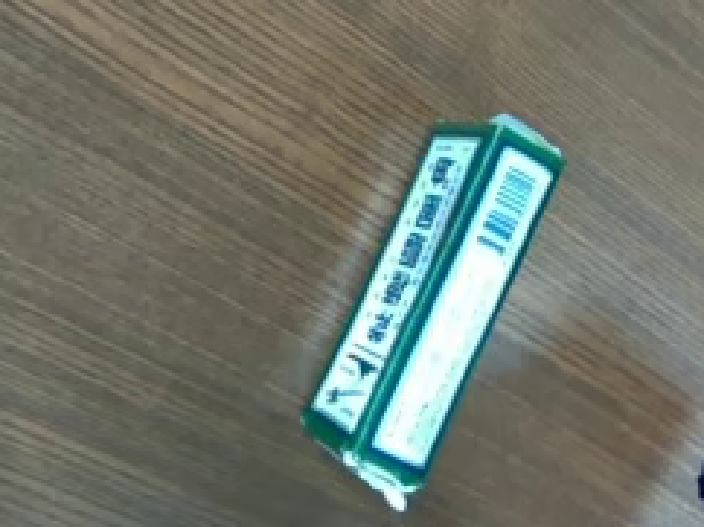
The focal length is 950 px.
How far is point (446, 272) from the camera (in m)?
0.241
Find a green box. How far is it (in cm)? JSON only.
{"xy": [388, 397], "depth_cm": 23.6}
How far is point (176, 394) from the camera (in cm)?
24.9
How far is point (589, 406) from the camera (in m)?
0.302
